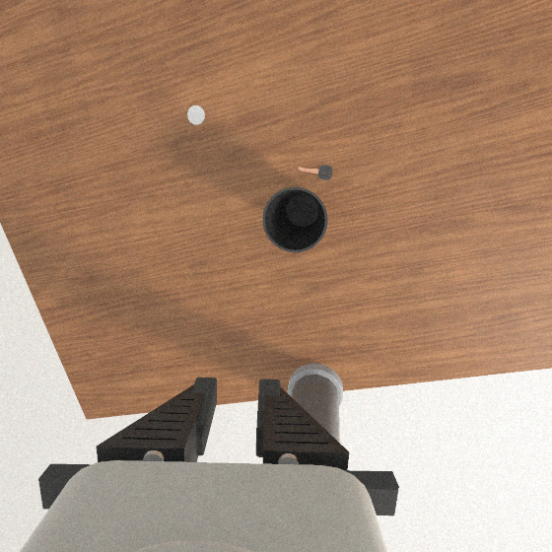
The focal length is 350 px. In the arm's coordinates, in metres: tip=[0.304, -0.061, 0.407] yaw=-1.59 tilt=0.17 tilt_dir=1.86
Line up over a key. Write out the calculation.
Key: pixel (320, 172)
Going straight down, the gripper lands at: (302, 241)
Error right in the picture ≈ 0.014 m
Error up in the picture ≈ 0.083 m
Picture right, in the arm's axes = (cos(yaw), sin(yaw)) = (cos(-1.59), sin(-1.59)) = (-0.019, -1.000)
Picture up, in the arm's axes = (-sin(yaw), cos(yaw)) = (1.000, -0.019)
Move = error right × picture right + error up × picture up = 0.014 × (-0.019, -1.000) + 0.083 × (1.000, -0.019) = (0.083, -0.016) m
Goal = tip + move = (0.304, -0.061) + (0.083, -0.016) = (0.387, -0.077) m
Length of the move = √(0.083² + (-0.016)²) = 0.085 m
Already lined up (within 0.02 m)? 0.085 ≥ 0.02, so no
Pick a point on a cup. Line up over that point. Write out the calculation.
Cup: pixel (295, 220)
Going straight down, the gripper lands at: (302, 241)
Error right in the picture ≈ -0.017 m
Error up in the picture ≈ 0.016 m
Picture right, in the arm's axes = (cos(yaw), sin(yaw)) = (cos(-1.59), sin(-1.59)) = (-0.019, -1.000)
Picture up, in the arm's axes = (-sin(yaw), cos(yaw)) = (1.000, -0.019)
Move = error right × picture right + error up × picture up = -0.017 × (-0.019, -1.000) + 0.016 × (1.000, -0.019) = (0.016, 0.017) m
Goal = tip + move = (0.304, -0.061) + (0.016, 0.017) = (0.320, -0.044) m
Length of the move = √(0.016² + 0.017²) = 0.023 m
Already lined up (within 0.02 m)? 0.023 ≥ 0.02, so no
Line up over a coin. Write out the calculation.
Coin: pixel (196, 114)
Going straight down, the gripper lands at: (302, 241)
Error right in the picture ≈ -0.162 m
Error up in the picture ≈ 0.152 m
Picture right, in the arm's axes = (cos(yaw), sin(yaw)) = (cos(-1.59), sin(-1.59)) = (-0.019, -1.000)
Picture up, in the arm's axes = (-sin(yaw), cos(yaw)) = (1.000, -0.019)
Move = error right × picture right + error up × picture up = -0.162 × (-0.019, -1.000) + 0.152 × (1.000, -0.019) = (0.155, 0.159) m
Goal = tip + move = (0.304, -0.061) + (0.155, 0.159) = (0.459, 0.098) m
Length of the move = √(0.155² + 0.159²) = 0.222 m
Already lined up (within 0.02 m)? 0.222 ≥ 0.02, so no
